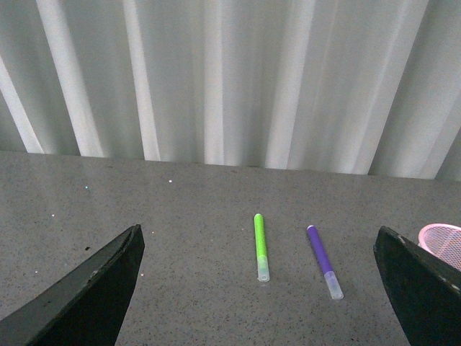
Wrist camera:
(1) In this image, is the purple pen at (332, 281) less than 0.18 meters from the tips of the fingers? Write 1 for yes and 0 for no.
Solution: 0
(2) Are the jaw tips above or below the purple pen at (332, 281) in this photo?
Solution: above
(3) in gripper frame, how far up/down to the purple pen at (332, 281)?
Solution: down: 0.257 meters
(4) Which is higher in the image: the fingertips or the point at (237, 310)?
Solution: the fingertips
